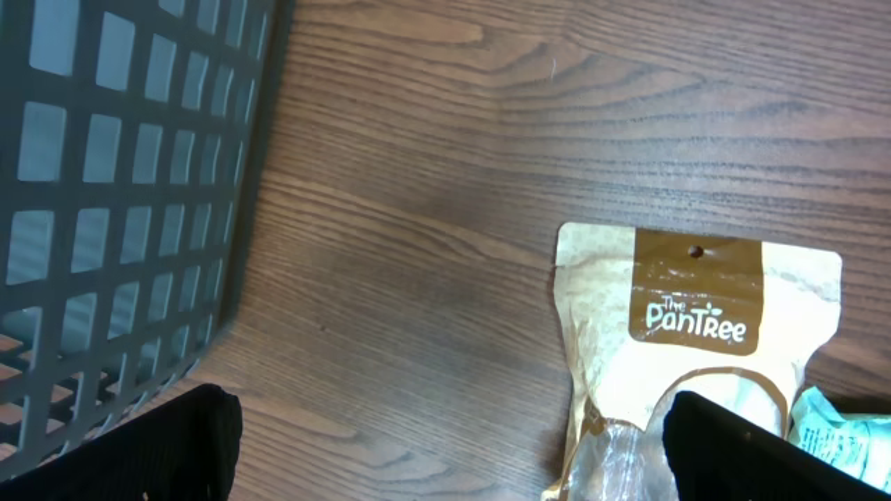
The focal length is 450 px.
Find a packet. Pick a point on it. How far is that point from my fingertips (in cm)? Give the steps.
Where the fingertips would meet: at (443, 411), depth ≈ 9.5 cm
Packet: at (700, 313), depth ≈ 24.6 cm
Forward = object depth - fingertip depth = 24.6 - 9.5 = 15.1 cm
Right of the fingertips ≈ 14.0 cm
Down from the fingertips ≈ 0.0 cm
Distance = sqrt(forward^2 + right^2 + down^2) = sqrt(15.1^2 + 14.0^2 + 0.0^2) = 20.6 cm
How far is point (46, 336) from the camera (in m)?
0.17
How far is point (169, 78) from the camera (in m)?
0.19
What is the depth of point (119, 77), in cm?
16.9
